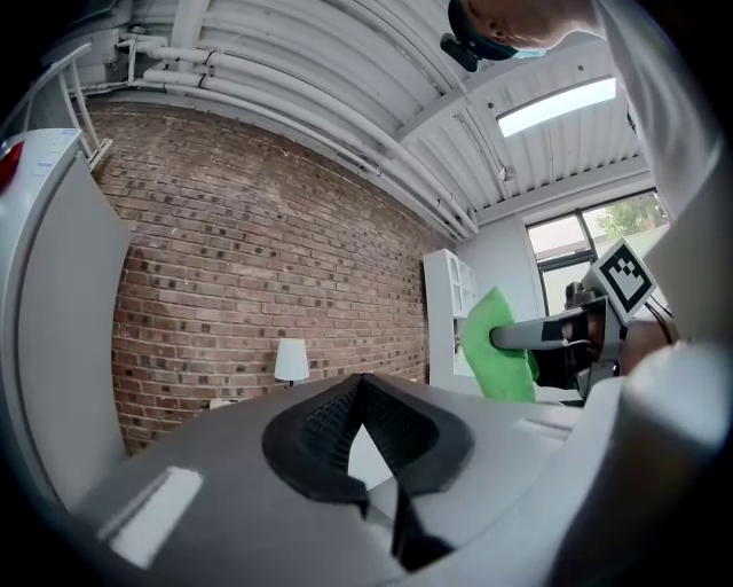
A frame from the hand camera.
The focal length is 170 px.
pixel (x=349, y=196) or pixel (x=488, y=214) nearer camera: pixel (x=349, y=196)
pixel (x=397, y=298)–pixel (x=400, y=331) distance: 1 foot
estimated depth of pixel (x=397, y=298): 5 feet
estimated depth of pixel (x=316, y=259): 3 feet
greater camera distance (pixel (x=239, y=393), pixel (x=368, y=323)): pixel (x=368, y=323)
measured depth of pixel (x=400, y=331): 5 feet
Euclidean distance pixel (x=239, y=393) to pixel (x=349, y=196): 5 feet
